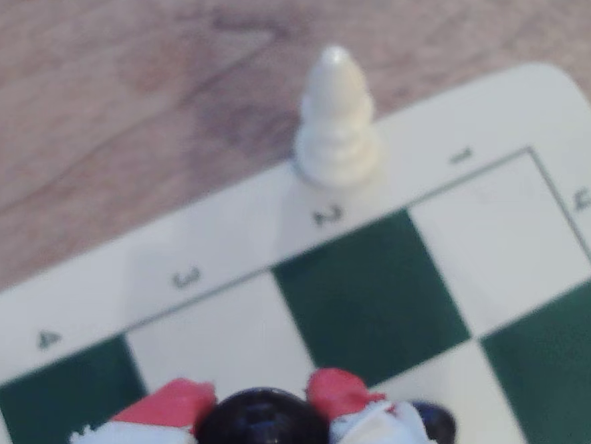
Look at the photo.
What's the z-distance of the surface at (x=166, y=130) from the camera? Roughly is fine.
roughly 8 inches
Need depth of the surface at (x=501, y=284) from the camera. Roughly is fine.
roughly 8 inches
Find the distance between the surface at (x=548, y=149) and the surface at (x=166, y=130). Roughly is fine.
roughly 4 inches
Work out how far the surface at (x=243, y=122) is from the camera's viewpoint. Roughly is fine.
roughly 8 inches
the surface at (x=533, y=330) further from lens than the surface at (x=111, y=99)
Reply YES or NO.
NO
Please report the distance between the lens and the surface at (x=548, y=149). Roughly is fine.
roughly 8 inches
